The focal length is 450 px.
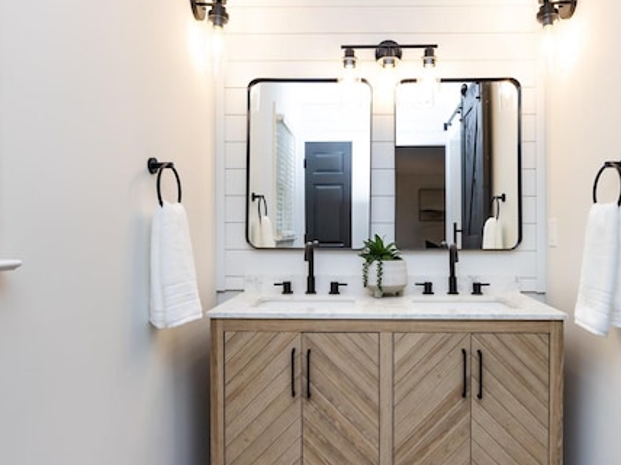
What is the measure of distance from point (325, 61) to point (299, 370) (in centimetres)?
152

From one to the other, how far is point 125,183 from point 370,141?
1261mm

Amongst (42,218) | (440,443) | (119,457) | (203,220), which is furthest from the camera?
(203,220)

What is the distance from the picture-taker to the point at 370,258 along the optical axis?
2.16 meters

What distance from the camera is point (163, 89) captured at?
5.68 ft

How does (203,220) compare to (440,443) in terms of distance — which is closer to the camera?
(440,443)

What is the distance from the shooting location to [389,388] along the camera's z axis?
67.1 inches

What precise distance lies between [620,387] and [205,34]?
2257 mm

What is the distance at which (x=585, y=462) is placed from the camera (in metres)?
1.71

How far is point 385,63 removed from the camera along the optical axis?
2.18 m

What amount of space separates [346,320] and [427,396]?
0.42 meters

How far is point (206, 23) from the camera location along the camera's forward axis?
2193 millimetres

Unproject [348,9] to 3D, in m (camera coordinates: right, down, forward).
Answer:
(0.20, -1.13, 2.30)

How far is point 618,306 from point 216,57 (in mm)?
2043

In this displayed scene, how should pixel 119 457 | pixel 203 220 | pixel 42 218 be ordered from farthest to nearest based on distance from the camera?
pixel 203 220 → pixel 119 457 → pixel 42 218

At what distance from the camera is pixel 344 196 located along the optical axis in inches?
90.5

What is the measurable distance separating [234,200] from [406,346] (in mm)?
1174

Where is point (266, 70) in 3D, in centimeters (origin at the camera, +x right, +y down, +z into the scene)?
(-21, -83, 235)

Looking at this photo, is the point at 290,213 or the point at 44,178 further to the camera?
the point at 290,213

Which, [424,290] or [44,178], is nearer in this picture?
[44,178]

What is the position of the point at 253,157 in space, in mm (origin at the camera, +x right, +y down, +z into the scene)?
(-281, -384, 2348)

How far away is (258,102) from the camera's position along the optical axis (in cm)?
235

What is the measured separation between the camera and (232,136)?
2.37 m
